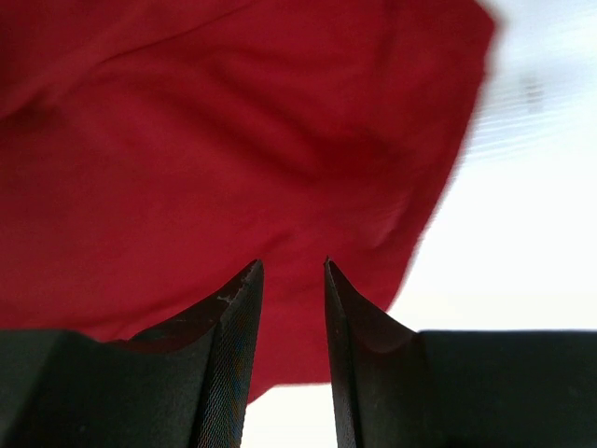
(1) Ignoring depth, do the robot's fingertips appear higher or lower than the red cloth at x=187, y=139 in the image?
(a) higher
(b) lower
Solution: (b)
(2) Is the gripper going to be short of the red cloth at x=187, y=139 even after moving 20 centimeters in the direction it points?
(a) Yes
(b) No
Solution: (b)
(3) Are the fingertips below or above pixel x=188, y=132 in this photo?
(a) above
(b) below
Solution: (b)
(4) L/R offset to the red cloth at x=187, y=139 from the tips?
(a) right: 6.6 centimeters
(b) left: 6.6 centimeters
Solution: (b)
